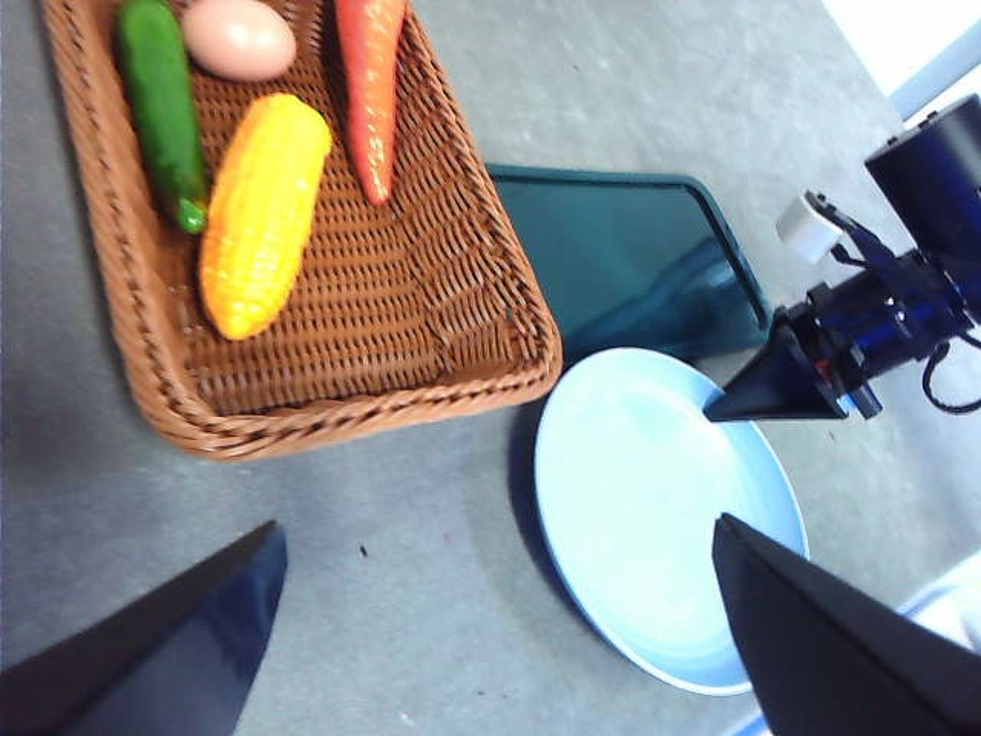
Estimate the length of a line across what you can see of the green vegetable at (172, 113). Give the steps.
Real size ≈ 2.9 cm
Opposite edges: (134, 121), (195, 109)
Apparent size = √((195 − 134)² + (121 − 109)²) = 62 px
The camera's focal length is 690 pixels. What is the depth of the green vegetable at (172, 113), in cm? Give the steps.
Distance from the camera = focal length × real size ÷ apparent size = 690 × 2.9 ÷ 62 = 32.3 cm
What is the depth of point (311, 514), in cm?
32.5
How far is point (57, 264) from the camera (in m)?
0.320
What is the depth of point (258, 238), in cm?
30.7
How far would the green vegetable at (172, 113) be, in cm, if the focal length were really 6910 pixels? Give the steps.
Distance from the camera = focal length × real size ÷ apparent size = 6910 × 2.9 ÷ 62 = 323.2 cm
